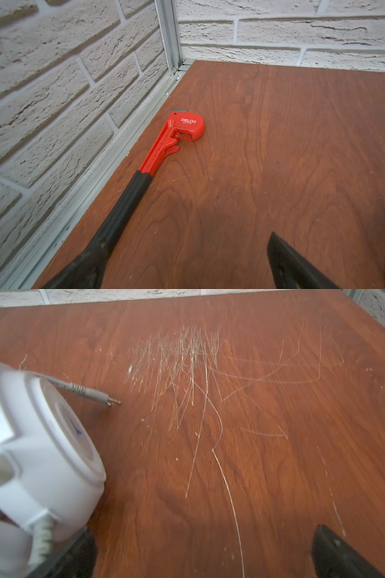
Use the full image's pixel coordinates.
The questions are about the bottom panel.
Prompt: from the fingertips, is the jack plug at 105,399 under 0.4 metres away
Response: Yes

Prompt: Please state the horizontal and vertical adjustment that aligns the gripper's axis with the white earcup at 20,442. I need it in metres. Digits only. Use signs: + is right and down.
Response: -0.075, -0.035

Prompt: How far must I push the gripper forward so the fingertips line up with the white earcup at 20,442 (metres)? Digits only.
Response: 0.017

